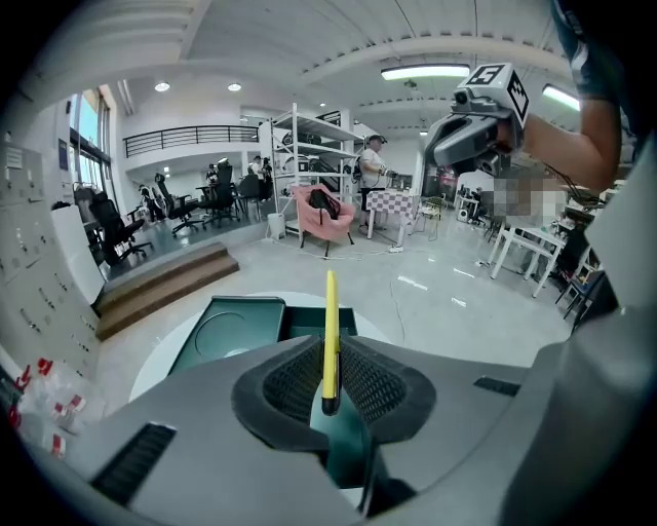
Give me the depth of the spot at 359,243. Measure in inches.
112.4
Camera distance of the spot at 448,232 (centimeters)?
365.9
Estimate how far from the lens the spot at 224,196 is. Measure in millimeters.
2752
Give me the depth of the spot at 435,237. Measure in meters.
3.255
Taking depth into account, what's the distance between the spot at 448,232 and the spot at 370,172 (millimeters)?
2870
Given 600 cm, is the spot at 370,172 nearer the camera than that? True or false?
true
